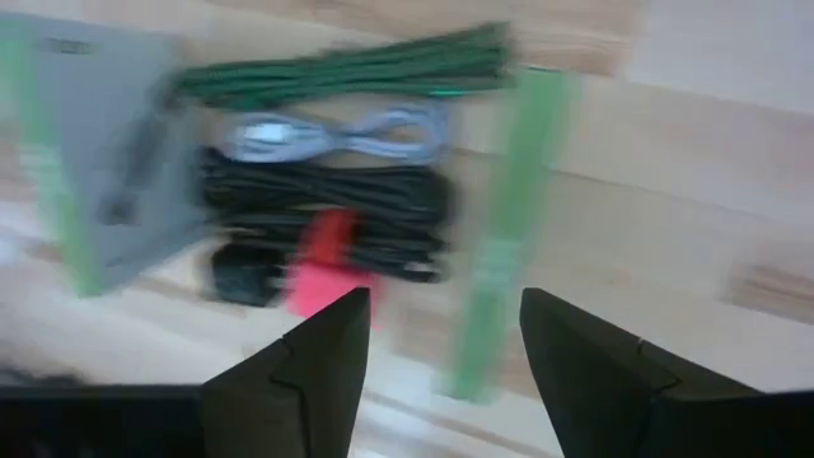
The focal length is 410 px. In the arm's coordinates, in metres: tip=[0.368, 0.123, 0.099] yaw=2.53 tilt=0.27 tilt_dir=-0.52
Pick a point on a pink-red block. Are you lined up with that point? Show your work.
Pink-red block: pixel (318, 260)
Spot straight below the gripper: (486, 188)
Error right in the picture ≈ -0.080 m
Error up in the picture ≈ -0.035 m
Picture right, in the arm's axes = (cos(yaw), sin(yaw)) = (cos(2.53), sin(2.53)) = (-0.819, 0.574)
Picture up, in the arm's axes = (-sin(yaw), cos(yaw)) = (-0.574, -0.819)
Move = error right × picture right + error up × picture up = -0.080 × (-0.819, 0.574) + (-0.035) × (-0.574, -0.819) = (0.086, -0.017) m
New position = tip + move = (0.368, 0.123) + (0.086, -0.017) = (0.454, 0.106) m
Distance to move = √(0.086² + (-0.017)²) = 0.088 m
Lined up (within 0.02 m)? 0.088 ≥ 0.02, so no
